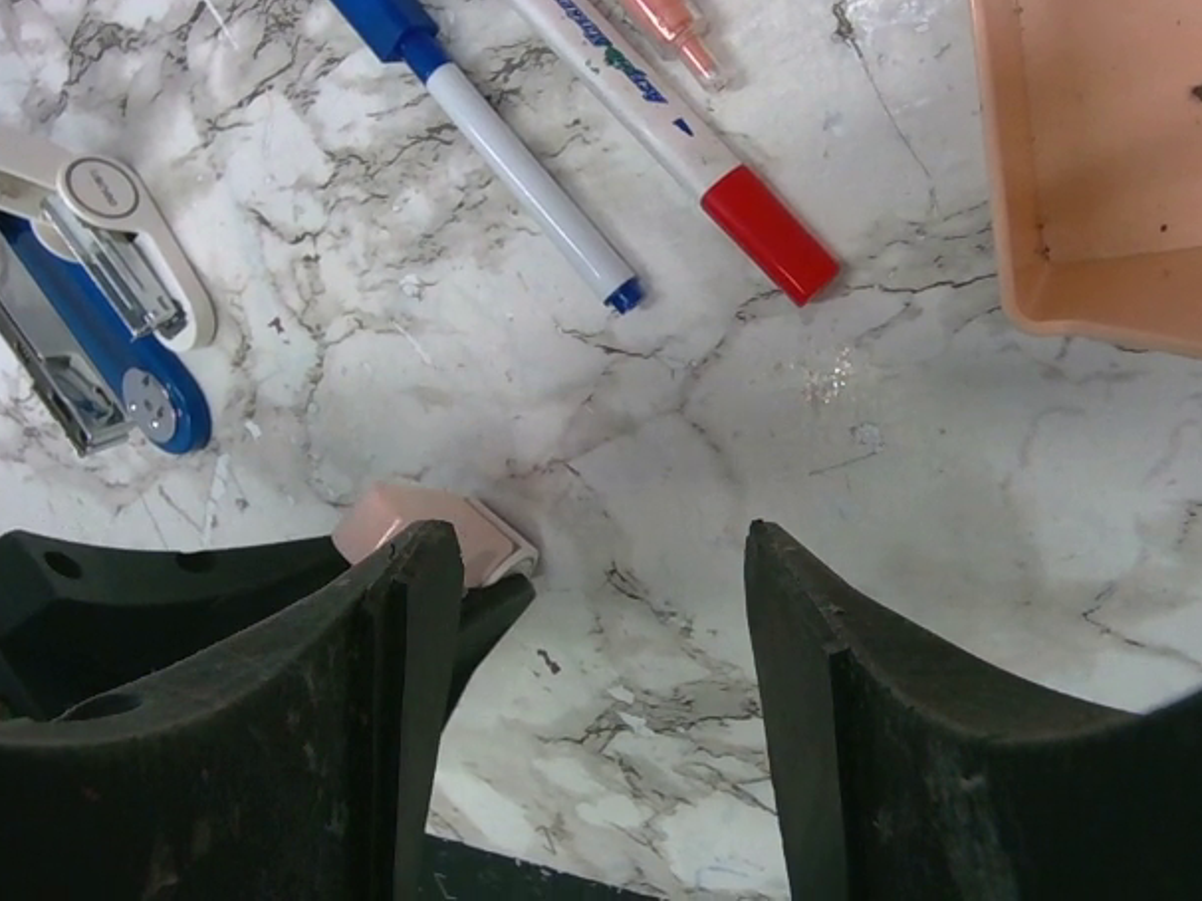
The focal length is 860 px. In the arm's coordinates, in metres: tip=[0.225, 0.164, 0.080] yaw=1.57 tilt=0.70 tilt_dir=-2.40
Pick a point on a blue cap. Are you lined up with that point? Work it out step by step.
Blue cap: pixel (375, 2)
Going straight down, the gripper lands at: (750, 416)
Error right in the picture ≈ -0.088 m
Error up in the picture ≈ 0.092 m
Picture right, in the arm's axes = (cos(yaw), sin(yaw)) = (cos(1.57), sin(1.57)) = (0.001, 1.000)
Picture up, in the arm's axes = (-sin(yaw), cos(yaw)) = (-1.000, 0.001)
Move = error right × picture right + error up × picture up = -0.088 × (0.001, 1.000) + 0.092 × (-1.000, 0.001) = (-0.092, -0.088) m
Goal = tip + move = (0.225, 0.164) + (-0.092, -0.088) = (0.133, 0.076) m
Distance to move = √((-0.092)² + (-0.088)²) = 0.127 m
Lined up (within 0.02 m)? 0.127 ≥ 0.02, so no
